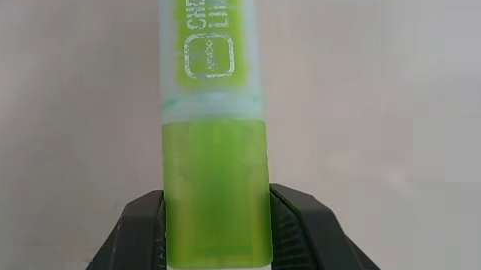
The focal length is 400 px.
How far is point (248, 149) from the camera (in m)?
0.087
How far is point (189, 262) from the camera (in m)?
0.085
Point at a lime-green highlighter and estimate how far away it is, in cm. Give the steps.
Pixel: (214, 136)
Opposite edges: (163, 98), (261, 94)
Apparent size = √((261 - 163)² + (98 - 94)²) = 98 px
True size ≈ 2.2 cm
Depth = focal length · true size / apparent size = 400 · 2.2 / 98 = 9.0 cm
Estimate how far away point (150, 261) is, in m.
0.066
